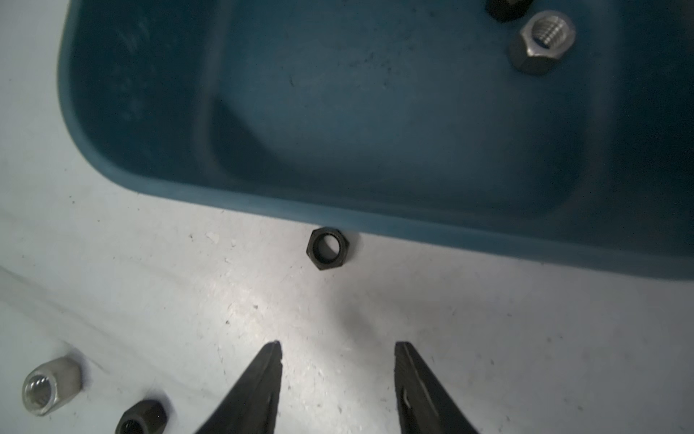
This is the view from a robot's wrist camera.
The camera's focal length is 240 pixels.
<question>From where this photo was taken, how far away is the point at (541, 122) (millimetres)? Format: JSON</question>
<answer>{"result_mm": 128}</answer>
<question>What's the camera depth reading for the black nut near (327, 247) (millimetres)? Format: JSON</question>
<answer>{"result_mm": 135}</answer>
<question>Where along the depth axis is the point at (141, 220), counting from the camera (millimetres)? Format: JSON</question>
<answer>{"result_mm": 151}</answer>
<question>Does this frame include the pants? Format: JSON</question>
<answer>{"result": false}</answer>
